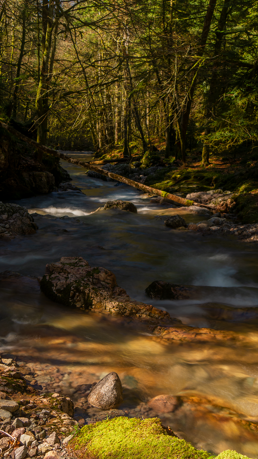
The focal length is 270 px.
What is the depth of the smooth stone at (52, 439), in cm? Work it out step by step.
Edges: (46, 441), (58, 436)
Real span ≈ 6.6 cm
Span in the image = √((58 - 46)² + (441 - 436)²) = 13 px
Depth = focal length × real span / span in the image = 270 × 6.6 / 13 = 137.1 cm
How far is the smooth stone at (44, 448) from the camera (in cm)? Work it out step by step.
Edges: (37, 448), (52, 448)
Real span ≈ 7.3 cm
Span in the image = 52 - 37 = 15 px
Depth = focal length × real span / span in the image = 270 × 7.3 / 15 = 131.4 cm
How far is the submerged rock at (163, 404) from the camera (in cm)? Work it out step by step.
Edges: (147, 403), (178, 403)
Real span ≈ 23.0 cm
Span in the image = 178 - 147 = 31 px
Depth = focal length × real span / span in the image = 270 × 23.0 / 31 = 200.3 cm
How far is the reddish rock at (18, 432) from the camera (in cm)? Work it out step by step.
Edges: (13, 437), (24, 427)
Real span ≈ 7.4 cm
Span in the image = √((24 - 13)² + (437 - 427)²) = 15 px
Depth = focal length × real span / span in the image = 270 × 7.4 / 15 = 133.2 cm
